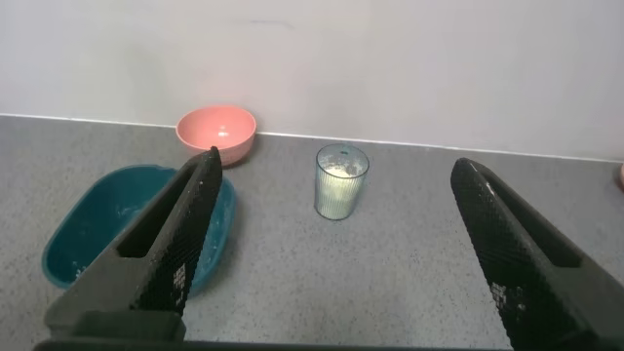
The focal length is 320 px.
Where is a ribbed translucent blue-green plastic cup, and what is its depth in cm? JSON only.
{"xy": [341, 159], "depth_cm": 51.9}
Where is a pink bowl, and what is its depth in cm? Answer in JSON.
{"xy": [217, 126], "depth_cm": 65.1}
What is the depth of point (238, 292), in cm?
43.8
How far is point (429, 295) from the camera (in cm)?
45.7
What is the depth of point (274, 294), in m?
0.440
